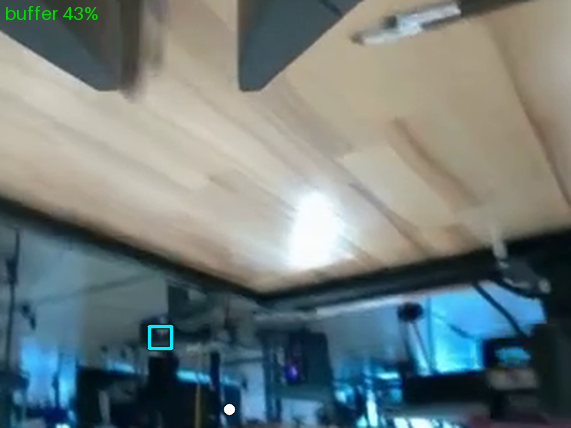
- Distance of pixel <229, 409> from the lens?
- Estimated at 4.84 metres.
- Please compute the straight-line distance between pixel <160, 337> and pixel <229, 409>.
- Around 0.96 metres.
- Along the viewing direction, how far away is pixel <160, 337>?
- Roughly 4.29 metres from the viewpoint.
